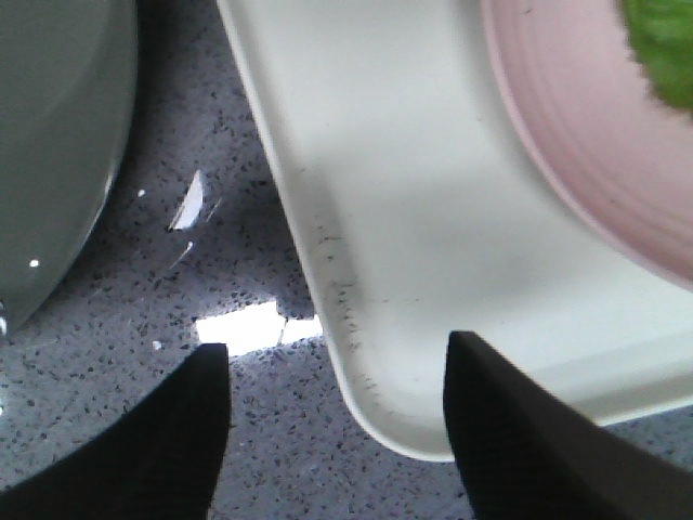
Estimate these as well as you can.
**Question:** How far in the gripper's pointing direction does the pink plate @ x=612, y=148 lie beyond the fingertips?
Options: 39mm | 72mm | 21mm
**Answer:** 72mm

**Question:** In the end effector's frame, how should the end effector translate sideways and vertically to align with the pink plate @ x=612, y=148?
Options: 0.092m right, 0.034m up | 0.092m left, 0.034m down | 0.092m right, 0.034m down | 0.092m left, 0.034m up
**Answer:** 0.092m right, 0.034m up

